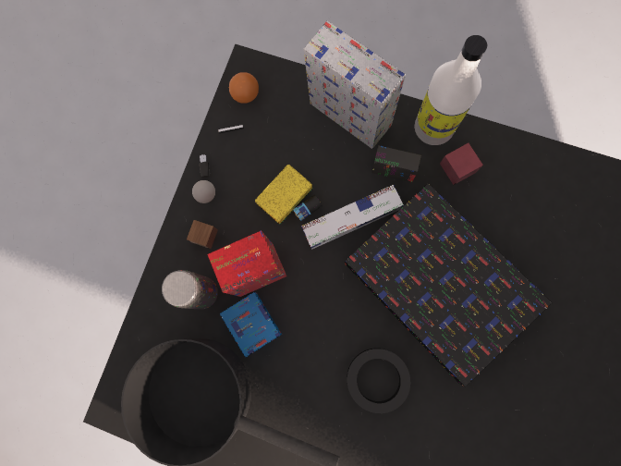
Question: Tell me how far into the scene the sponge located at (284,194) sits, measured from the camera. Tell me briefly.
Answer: 38.4 inches.

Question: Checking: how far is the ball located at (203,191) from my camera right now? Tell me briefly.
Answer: It's roughly 38.2 inches from the lens.

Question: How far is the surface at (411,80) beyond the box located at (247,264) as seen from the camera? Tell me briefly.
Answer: The gap is 47.5 inches.

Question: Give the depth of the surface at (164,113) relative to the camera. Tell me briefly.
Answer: About 81.2 inches.

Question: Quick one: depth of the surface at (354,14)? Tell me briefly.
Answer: 82.2 inches or so.

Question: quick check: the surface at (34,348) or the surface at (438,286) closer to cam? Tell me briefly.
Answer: Going with the surface at (438,286).

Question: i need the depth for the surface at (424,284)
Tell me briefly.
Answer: Somewhere near 36.1 inches.

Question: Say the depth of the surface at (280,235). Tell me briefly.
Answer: The depth is 39.1 inches.

